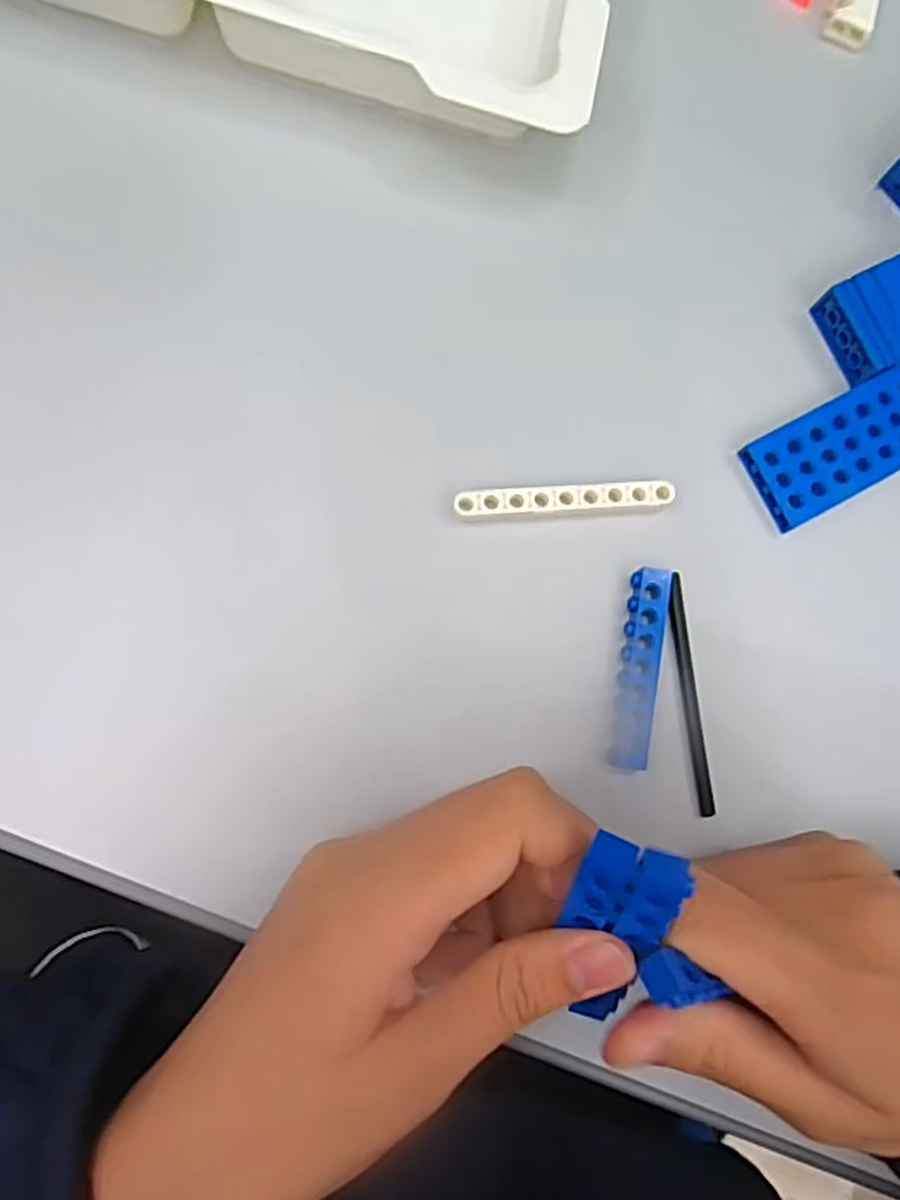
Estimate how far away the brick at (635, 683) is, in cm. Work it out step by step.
Opposite edges: (653, 568), (624, 772)
True size ~ 6.5 cm
Size in the image = sqrt((653 - 624)**2 + (772 - 568)**2) = 206 px
Focal length ~ 790 px
Distance = focal length * true size / size in the image = 790 * 6.5 / 206 = 24.9 cm
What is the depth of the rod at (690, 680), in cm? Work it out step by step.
Opposite edges: (671, 578), (707, 818)
True size ~ 7.8 cm
Size in the image = sqrt((707 - 671)**2 + (818 - 578)**2) = 243 px
Distance = focal length * true size / size in the image = 790 * 7.8 / 243 = 25.4 cm
